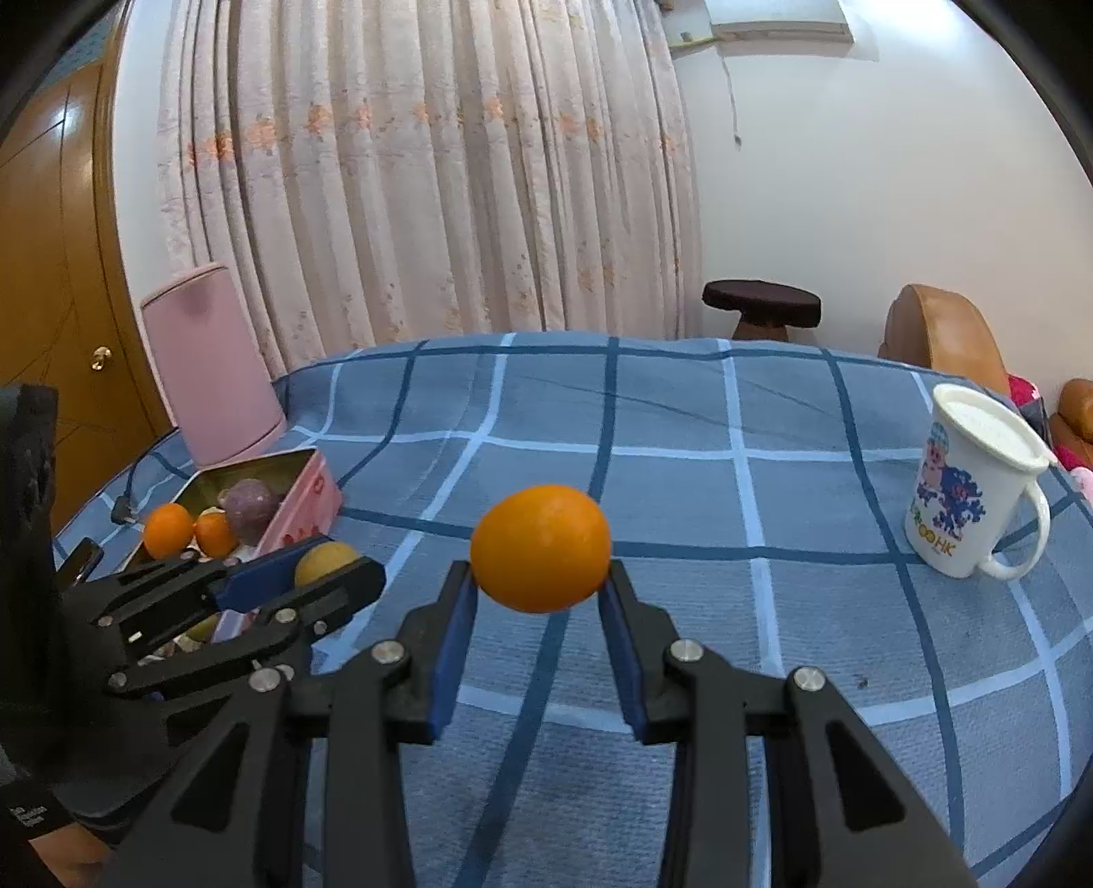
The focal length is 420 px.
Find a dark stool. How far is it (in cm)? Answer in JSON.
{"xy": [768, 307], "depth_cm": 158.7}
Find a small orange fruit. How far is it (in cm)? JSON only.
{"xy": [540, 550], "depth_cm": 10.1}
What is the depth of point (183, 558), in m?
0.127
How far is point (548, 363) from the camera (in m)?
0.377
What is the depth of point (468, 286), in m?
1.285
